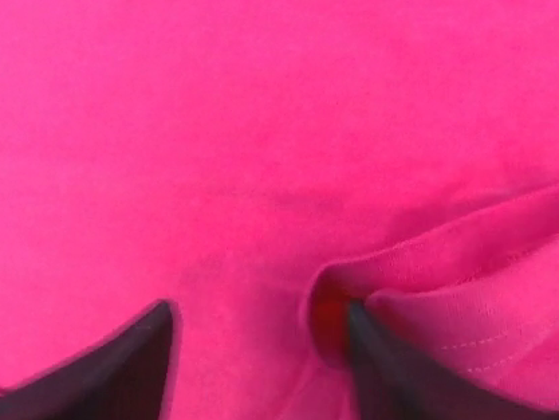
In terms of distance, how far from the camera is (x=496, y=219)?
0.16m

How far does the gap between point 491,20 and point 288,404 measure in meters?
0.14

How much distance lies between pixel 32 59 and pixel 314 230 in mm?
132

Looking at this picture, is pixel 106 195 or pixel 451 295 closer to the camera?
pixel 451 295

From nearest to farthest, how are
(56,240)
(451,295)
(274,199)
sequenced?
(451,295)
(274,199)
(56,240)

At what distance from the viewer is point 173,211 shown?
0.19 metres

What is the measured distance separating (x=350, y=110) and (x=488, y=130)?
1.71 inches

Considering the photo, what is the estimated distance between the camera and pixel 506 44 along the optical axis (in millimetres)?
162

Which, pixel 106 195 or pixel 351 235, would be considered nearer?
pixel 351 235

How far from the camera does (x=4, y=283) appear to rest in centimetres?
21.6

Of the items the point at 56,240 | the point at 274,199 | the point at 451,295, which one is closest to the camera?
the point at 451,295

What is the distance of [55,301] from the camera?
0.21 m

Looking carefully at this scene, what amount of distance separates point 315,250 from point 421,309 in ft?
0.13

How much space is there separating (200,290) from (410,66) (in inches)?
4.13

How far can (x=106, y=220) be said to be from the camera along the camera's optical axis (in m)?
0.20

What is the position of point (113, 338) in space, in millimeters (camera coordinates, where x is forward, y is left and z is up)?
(113, 36, -28)

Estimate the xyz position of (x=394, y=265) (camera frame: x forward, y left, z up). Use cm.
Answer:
(16.9, -3.7, -1.8)

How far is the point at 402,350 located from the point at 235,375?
0.10 m

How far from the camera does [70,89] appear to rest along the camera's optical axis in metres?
0.21

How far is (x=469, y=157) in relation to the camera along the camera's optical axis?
16.4cm

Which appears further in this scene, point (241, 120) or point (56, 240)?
point (56, 240)

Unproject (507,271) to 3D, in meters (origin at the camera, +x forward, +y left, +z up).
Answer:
(0.157, -0.069, -0.019)

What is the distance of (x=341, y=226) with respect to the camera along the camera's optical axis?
6.90 inches
